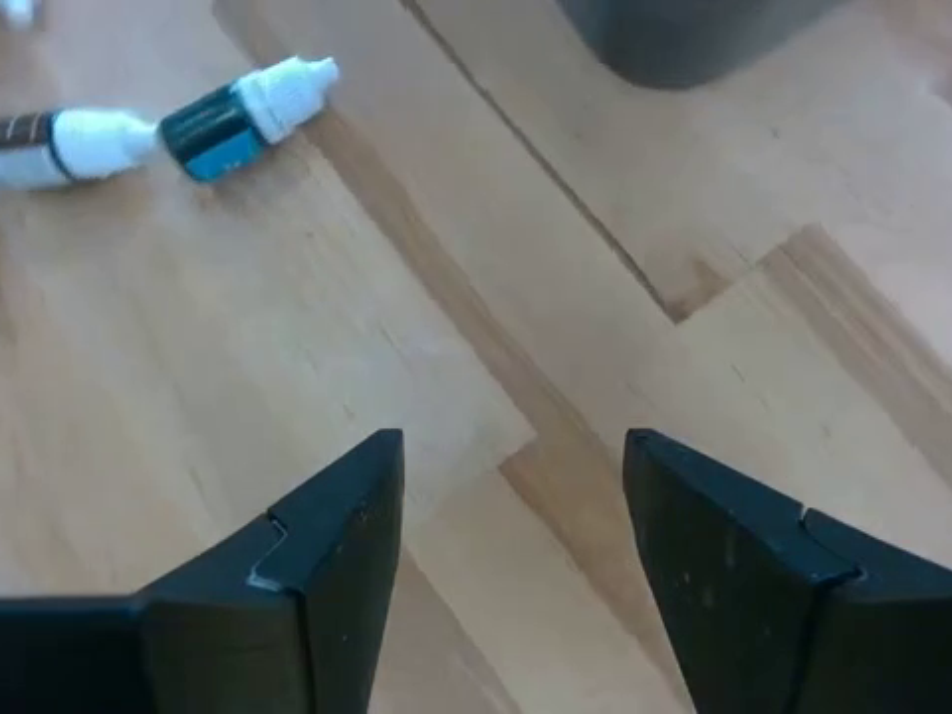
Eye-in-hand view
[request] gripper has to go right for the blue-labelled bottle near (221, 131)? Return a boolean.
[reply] False
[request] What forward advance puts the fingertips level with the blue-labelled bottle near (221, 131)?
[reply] 3.0 inches
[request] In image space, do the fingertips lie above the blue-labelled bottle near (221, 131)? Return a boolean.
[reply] False
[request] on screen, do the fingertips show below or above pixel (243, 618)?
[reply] Above
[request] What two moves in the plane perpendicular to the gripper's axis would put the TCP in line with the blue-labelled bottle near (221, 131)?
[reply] Left 2.9 inches, then up 2.0 inches
